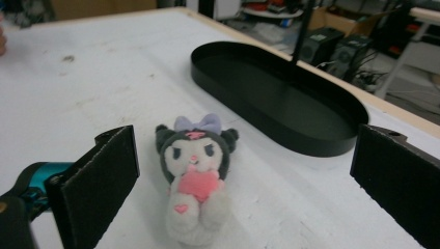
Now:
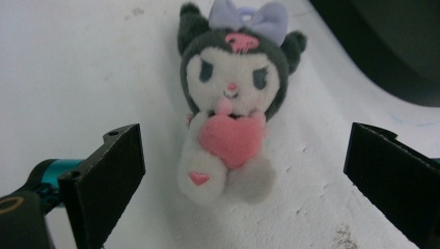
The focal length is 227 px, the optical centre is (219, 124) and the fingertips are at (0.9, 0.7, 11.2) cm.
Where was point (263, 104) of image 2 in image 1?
[214, 164]
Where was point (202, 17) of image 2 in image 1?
[170, 129]
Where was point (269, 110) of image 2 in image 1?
[220, 168]
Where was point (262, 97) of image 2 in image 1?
[213, 160]
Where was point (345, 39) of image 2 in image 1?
[263, 129]
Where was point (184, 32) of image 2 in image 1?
[159, 140]
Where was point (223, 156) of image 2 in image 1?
[194, 193]
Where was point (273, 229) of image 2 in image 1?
out of view
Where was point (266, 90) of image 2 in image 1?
[214, 156]
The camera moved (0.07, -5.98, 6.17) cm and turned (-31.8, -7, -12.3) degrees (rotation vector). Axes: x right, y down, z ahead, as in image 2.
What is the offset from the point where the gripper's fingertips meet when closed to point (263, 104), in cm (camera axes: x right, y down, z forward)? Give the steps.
Same point in image 1: (214, 164)
Lens distortion: small
Corrected for the turn = (214, 164) rotated by (31.8, 7, 12.3) degrees = (248, 35)
Disparity in y = 35 - 104 = -69 px
Pixels from centre = 35 - 124 = -89 px
Depth = (focal length * move down - pixels from centre * move ahead) / disparity = (227 * (-5.98) - (-89) * 6.17) / (-69) = (-1357.46 - (-549.13)) / (-69) = -808.33 / (-69) = 11.7 cm
Right of the camera = (x - centre x) * depth / focal length = (263 - 219) * 11.7 / 227 = 2.3 cm
Down from the camera = (y - centre y) * depth / focal length = (104 - 124) * 11.7 / 227 = -1.0 cm
From the fingertips = (right, down, depth) - fingertips = (2.3, -1.0, 11.7) - (0.9, 0.7, 11.2) = (1.4, -1.7, 0.5) cm
Between the fingers? maybe
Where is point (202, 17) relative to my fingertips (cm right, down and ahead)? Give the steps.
Same point in image 1: (170, 129)
Lens distortion: small
Corrected for the turn = (170, 129) rotated by (31.8, 7, 12.3) degrees = (208, -18)
Disparity in y = -18 - 17 = -35 px
Pixels from centre = -18 - 124 = -142 px
Depth = (focal length * move down - pixels from centre * move ahead) / disparity = (227 * (-5.98) - (-142) * 6.17) / (-35) = (-1357.46 - (-876.14)) / (-35) = -481.32 / (-35) = 13.8 cm
Right of the camera = (x - centre x) * depth / focal length = (202 - 219) * 13.8 / 227 = -1.0 cm
Down from the camera = (y - centre y) * depth / focal length = (17 - 124) * 13.8 / 227 = -6.5 cm
From the fingertips = (right, down, depth) - fingertips = (-1.0, -6.5, 13.8) - (0.9, 0.7, 11.2) = (-1.9, -7.2, 2.6) cm
Between the fingers? no
